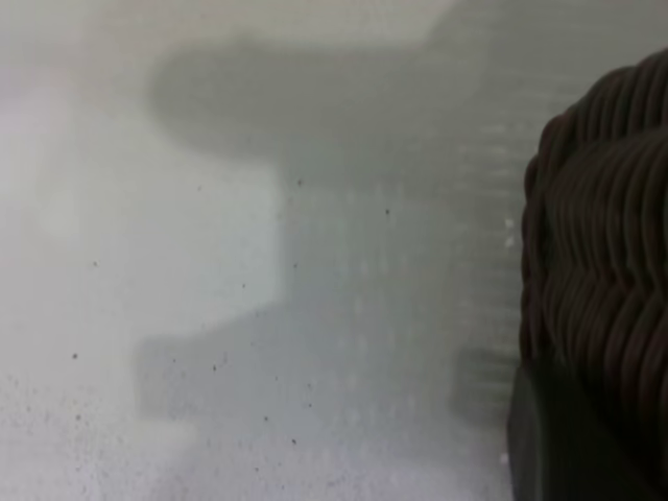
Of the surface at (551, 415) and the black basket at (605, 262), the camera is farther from the black basket at (605, 262).
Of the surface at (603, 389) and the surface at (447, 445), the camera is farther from the surface at (447, 445).
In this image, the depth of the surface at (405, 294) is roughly 18.5cm.
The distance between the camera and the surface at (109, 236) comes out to 17.7cm.
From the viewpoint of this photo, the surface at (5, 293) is 17.6cm away.
